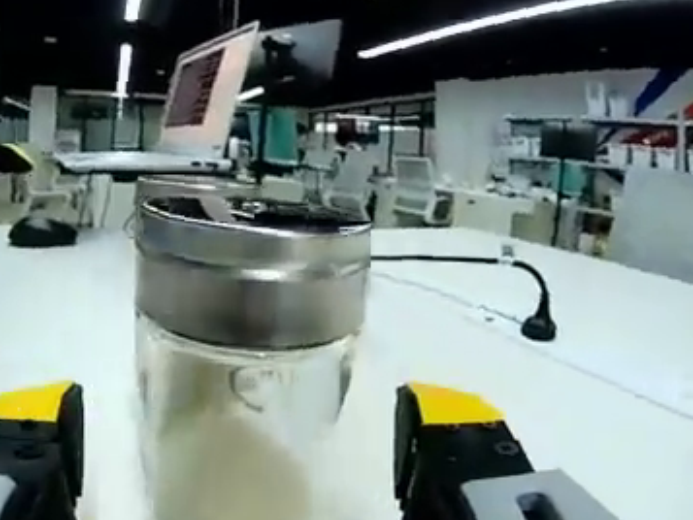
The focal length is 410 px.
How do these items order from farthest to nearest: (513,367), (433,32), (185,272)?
1. (433,32)
2. (513,367)
3. (185,272)

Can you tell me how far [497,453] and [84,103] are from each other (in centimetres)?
582.8

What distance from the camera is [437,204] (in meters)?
3.723

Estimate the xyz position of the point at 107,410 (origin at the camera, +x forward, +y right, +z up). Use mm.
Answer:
(180, -120, -85)

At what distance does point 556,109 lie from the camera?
187.22 inches

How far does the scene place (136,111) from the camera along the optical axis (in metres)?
4.622

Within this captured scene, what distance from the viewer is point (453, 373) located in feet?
0.947

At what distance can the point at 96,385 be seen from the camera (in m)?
0.197

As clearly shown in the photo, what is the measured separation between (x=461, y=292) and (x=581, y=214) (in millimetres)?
5098

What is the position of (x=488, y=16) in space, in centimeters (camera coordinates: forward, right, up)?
(355.7, 164.1, 240.1)

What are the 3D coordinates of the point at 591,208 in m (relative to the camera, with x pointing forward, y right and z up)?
(4.394, 3.083, 0.491)

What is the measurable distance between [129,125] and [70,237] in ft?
17.021

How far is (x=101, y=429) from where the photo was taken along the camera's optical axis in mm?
164

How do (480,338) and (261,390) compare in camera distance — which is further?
(480,338)

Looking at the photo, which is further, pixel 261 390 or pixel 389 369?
pixel 389 369

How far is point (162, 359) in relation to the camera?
8.5 centimetres

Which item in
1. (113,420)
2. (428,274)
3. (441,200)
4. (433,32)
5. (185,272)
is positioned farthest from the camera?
(433,32)

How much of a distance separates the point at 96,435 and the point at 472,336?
1.013 feet

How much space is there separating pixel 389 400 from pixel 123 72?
5.673 meters

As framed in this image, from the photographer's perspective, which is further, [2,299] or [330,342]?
[2,299]

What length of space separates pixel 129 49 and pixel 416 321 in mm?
5672

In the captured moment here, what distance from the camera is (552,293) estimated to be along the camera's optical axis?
1.727ft

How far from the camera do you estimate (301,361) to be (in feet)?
0.291
